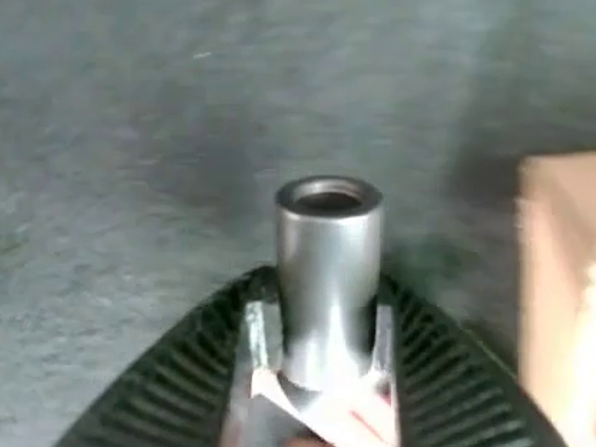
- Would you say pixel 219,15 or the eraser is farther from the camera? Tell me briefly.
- No eraser in view, so I can't say.
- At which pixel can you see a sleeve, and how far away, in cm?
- 328,251, 11.3 centimetres
